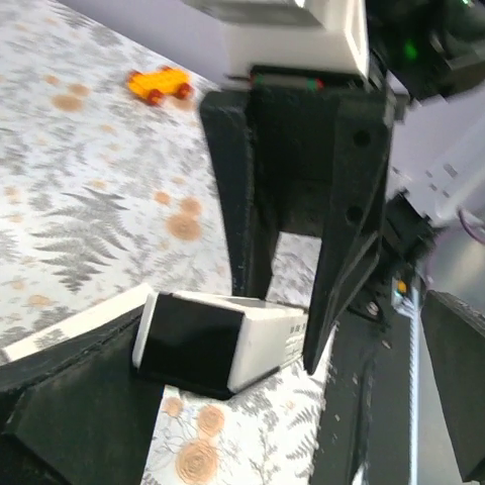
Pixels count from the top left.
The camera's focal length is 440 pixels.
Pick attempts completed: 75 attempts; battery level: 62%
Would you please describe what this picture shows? A robot arm with black gripper fingers is around a small white and black box above a surface with a fern and flower pattern, with a small toy car lying further back.
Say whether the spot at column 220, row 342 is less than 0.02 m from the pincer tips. no
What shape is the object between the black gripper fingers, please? Box-shaped, like a rectangular block.
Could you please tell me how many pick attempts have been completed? 75 attempts
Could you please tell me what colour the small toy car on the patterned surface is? The toy car is yellow-orange with red wheels.
